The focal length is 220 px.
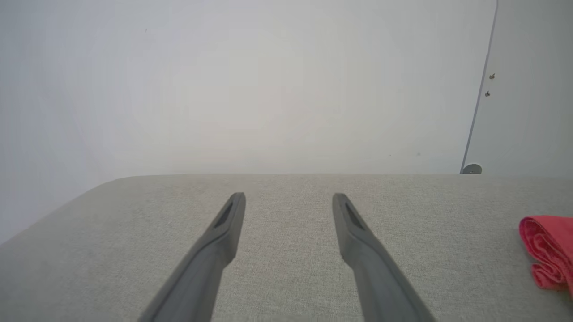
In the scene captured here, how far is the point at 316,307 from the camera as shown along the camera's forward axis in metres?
0.199

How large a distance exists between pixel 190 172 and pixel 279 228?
593 mm

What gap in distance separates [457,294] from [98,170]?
115.1 cm

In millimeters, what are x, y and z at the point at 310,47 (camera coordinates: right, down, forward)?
(56, -260, 503)

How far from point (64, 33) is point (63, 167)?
585 millimetres

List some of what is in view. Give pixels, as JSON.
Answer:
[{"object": "garment", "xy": [547, 250]}]

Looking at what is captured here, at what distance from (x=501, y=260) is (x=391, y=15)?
1.485 ft

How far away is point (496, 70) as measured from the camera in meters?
0.435

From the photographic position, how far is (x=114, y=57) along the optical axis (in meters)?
0.634

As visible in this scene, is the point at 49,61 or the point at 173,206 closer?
the point at 173,206

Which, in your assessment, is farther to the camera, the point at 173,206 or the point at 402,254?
the point at 173,206

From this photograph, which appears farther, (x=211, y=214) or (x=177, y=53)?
(x=177, y=53)

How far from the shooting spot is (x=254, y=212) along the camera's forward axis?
33.0cm

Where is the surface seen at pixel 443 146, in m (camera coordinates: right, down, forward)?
(0.387, -0.037, 0.534)

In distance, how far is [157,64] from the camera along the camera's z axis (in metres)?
0.613

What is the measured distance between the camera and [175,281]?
0.208 feet

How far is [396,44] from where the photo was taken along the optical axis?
45.9 cm

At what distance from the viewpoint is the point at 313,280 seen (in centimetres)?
22.1
